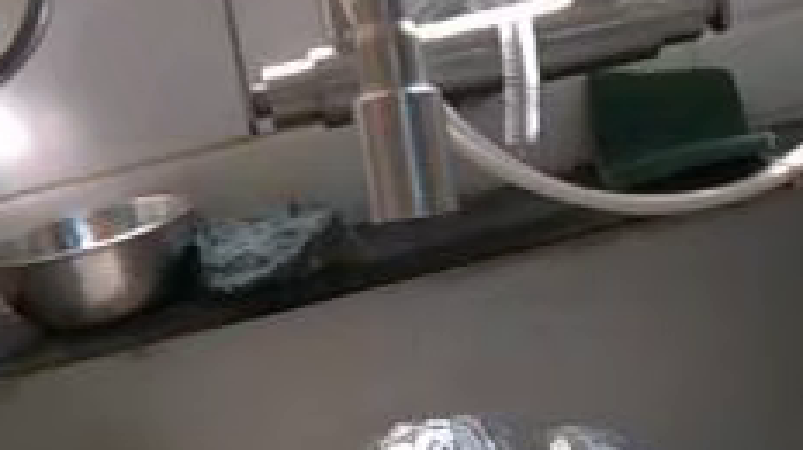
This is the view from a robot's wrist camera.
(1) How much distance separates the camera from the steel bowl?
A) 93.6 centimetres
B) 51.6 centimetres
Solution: B
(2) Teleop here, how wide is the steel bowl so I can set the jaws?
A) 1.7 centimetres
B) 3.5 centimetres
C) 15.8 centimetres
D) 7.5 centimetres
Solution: D
